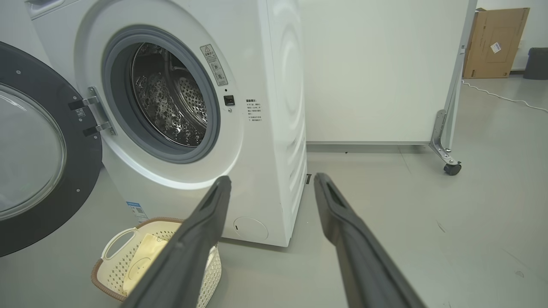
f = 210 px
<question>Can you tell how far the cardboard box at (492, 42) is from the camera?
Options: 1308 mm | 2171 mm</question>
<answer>2171 mm</answer>
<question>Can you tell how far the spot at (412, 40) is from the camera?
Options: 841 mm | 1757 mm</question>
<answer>841 mm</answer>
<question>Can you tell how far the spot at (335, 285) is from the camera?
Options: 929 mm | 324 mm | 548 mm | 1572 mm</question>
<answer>548 mm</answer>
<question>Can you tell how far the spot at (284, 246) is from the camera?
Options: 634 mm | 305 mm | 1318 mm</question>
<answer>634 mm</answer>
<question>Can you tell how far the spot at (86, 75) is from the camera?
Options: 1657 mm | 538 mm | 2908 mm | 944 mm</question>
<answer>538 mm</answer>
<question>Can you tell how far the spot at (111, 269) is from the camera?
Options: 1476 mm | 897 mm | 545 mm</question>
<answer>545 mm</answer>
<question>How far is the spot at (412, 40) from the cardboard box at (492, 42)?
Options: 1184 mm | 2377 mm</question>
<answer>2377 mm</answer>
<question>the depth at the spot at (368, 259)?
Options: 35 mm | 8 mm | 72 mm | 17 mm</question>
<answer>72 mm</answer>
